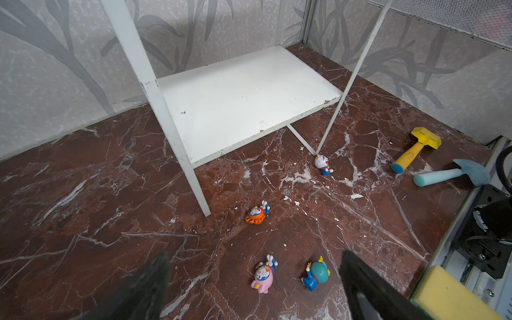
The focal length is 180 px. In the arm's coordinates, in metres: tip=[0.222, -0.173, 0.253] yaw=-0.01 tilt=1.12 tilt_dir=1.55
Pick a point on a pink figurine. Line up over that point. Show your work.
Pink figurine: pixel (264, 276)
Spot straight below the gripper: (249, 292)
Error right in the picture ~ 0.023 m
Error up in the picture ~ 0.018 m
Picture right, in the arm's axes = (cos(yaw), sin(yaw)) = (cos(-0.01), sin(-0.01)) = (1.000, -0.010)
Picture up, in the arm's axes = (-sin(yaw), cos(yaw)) = (0.010, 1.000)
Move = error right * picture right + error up * picture up = 0.023 * (1.000, -0.010) + 0.018 * (0.010, 1.000) = (0.023, 0.018) m
Target = tip + move = (0.222, -0.173) + (0.023, 0.018) = (0.245, -0.155) m
Length of the move = sqrt(0.023**2 + 0.018**2) = 0.029 m
Lined up before the move (within 0.02 m)? 0.029 >= 0.02, so no
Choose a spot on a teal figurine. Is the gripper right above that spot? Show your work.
Teal figurine: pixel (317, 270)
Spot straight below the gripper: (249, 292)
Error right in the picture ~ 0.110 m
Error up in the picture ~ 0.026 m
Picture right, in the arm's axes = (cos(yaw), sin(yaw)) = (cos(-0.01), sin(-0.01)) = (1.000, -0.010)
Picture up, in the arm's axes = (-sin(yaw), cos(yaw)) = (0.010, 1.000)
Move = error right * picture right + error up * picture up = 0.110 * (1.000, -0.010) + 0.026 * (0.010, 1.000) = (0.110, 0.025) m
Target = tip + move = (0.222, -0.173) + (0.110, 0.025) = (0.332, -0.148) m
Length of the move = sqrt(0.110**2 + 0.025**2) = 0.113 m
Lined up (within 0.02 m)? 0.113 >= 0.02, so no
